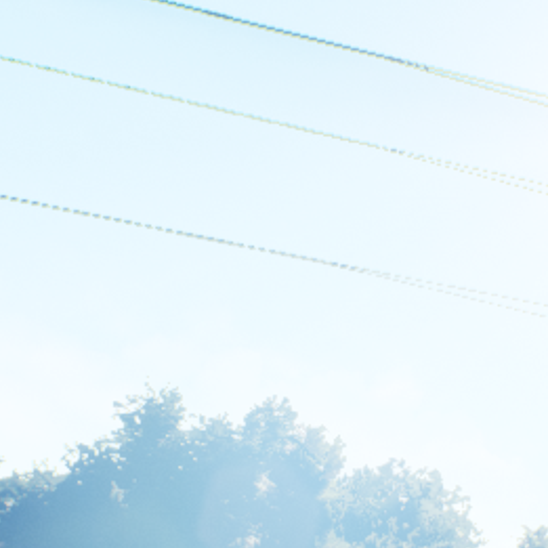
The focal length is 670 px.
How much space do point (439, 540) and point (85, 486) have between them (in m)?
35.8

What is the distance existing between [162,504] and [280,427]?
10802 mm

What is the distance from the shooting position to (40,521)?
50876 mm

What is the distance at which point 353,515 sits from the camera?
2779 inches

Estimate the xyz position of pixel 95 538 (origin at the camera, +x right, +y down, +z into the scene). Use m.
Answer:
(-13.63, 20.67, 49.83)

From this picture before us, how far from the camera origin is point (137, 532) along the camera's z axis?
44234 millimetres

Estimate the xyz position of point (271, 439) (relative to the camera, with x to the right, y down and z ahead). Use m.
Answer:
(-0.12, 14.01, 53.34)

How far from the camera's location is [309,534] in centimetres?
2858

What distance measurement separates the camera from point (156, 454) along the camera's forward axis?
53.2 metres

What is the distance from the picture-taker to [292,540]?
2808 cm

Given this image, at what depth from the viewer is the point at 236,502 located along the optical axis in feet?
159

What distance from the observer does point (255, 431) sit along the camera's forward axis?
5256 centimetres

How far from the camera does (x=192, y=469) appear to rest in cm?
5557

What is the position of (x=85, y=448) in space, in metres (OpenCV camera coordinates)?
(-16.73, 16.33, 60.26)
